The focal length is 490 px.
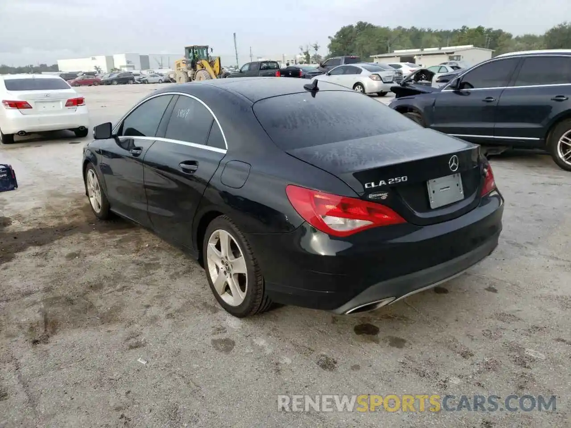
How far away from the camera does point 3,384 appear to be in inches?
107

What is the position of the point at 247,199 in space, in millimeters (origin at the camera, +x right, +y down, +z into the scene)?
(-234, -89, 2990)

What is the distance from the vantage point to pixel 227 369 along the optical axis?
2811 millimetres

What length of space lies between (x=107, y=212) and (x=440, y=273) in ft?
12.3

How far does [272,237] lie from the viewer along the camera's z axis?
2834 mm

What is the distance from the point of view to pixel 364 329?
318 centimetres

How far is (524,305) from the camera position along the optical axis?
3.37m

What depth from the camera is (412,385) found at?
2.61m

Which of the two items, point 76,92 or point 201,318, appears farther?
point 76,92

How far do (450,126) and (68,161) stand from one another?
22.6 ft

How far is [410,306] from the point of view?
3.43 m

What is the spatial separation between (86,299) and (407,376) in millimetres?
2421

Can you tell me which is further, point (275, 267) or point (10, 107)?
point (10, 107)

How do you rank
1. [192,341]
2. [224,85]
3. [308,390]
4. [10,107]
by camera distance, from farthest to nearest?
[10,107]
[224,85]
[192,341]
[308,390]

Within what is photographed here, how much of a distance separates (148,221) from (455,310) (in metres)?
2.61

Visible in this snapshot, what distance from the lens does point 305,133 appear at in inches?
127

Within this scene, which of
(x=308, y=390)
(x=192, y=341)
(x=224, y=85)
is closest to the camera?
(x=308, y=390)

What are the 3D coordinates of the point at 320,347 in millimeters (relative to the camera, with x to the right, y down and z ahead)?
(218, 822, 2992)

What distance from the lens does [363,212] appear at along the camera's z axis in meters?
2.63

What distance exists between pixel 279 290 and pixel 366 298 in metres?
0.53

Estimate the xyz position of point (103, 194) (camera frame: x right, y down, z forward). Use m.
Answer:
(-1.95, -0.21, 5.21)

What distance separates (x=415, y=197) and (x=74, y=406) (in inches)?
85.0

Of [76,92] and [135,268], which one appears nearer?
[135,268]
